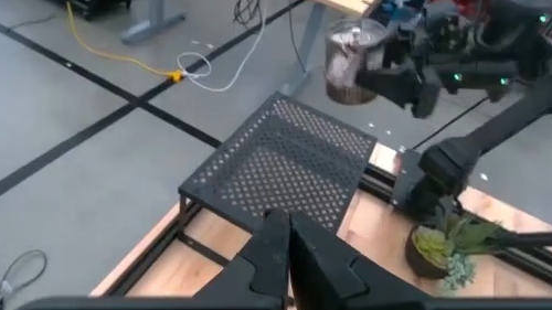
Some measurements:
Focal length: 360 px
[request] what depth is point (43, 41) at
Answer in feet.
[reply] 7.6
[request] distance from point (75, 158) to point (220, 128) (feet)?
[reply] 2.6
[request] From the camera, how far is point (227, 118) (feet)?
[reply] 7.3
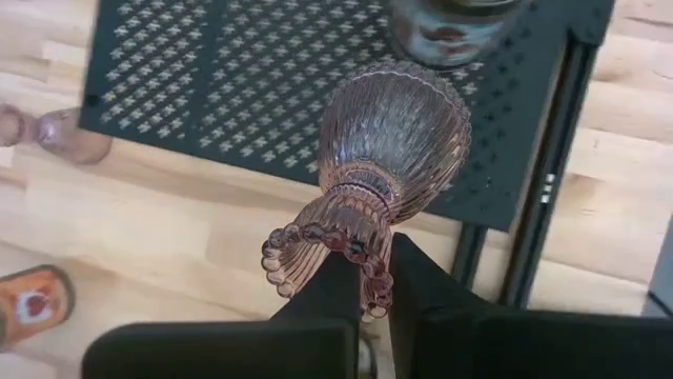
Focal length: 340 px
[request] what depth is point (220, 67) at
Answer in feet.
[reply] 0.8
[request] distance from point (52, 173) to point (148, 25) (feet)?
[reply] 0.9
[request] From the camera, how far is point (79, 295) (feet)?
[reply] 1.4
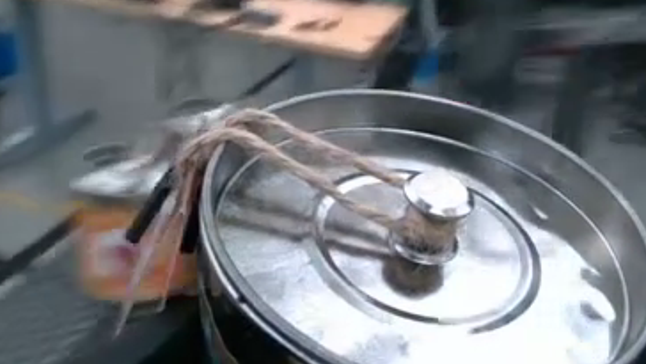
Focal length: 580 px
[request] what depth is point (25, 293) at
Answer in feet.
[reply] 1.3
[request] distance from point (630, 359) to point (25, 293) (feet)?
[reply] 1.3
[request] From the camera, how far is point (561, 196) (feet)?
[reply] 0.3
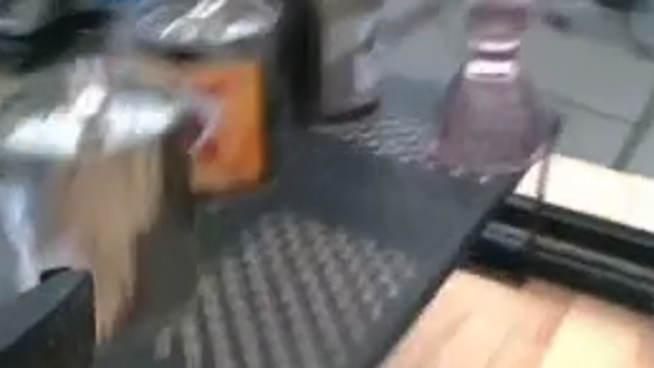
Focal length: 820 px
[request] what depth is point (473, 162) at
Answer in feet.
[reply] 1.5
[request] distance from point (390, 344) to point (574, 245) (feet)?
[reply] 1.0
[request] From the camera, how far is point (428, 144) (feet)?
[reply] 1.5
